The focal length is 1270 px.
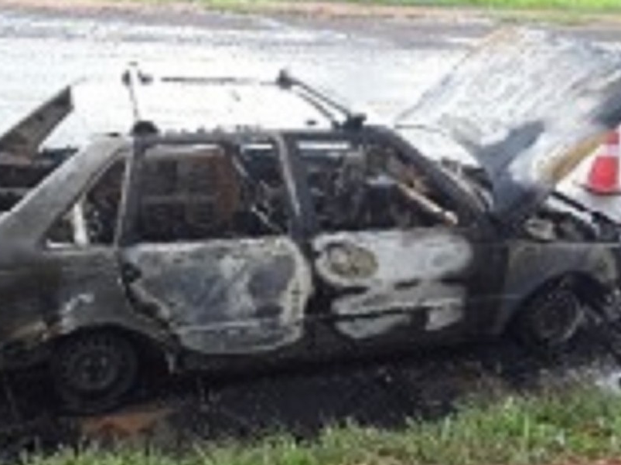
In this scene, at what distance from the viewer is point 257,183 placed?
642cm

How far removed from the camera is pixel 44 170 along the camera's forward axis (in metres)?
7.02

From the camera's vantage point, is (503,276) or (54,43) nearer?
(503,276)

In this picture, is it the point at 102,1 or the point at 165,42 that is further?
the point at 102,1

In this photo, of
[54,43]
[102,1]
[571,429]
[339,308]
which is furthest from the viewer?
[102,1]

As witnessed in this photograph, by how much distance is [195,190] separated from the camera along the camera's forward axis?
251 inches

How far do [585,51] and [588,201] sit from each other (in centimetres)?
368

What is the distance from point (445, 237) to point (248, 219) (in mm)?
1060

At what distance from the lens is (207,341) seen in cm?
628

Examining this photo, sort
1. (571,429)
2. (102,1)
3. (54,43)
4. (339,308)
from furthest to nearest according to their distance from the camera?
(102,1) > (54,43) > (339,308) > (571,429)

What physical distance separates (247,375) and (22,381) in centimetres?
116

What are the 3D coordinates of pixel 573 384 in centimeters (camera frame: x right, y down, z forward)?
(144, 83, 697)

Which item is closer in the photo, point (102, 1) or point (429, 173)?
point (429, 173)

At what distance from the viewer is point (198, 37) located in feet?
61.6

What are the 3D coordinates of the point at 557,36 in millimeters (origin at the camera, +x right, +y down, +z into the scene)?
(1533, -1215, 7932)

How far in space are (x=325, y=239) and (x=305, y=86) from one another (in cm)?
112

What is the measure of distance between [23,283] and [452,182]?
7.56 ft

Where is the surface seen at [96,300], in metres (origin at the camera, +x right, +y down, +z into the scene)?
(-1.02, 0.32, 5.99)

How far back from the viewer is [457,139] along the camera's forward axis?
7407 millimetres

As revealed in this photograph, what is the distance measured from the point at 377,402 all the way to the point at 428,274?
0.72 m

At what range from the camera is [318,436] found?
6.07 metres

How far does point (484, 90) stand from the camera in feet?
25.4

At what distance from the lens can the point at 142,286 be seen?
6.05m
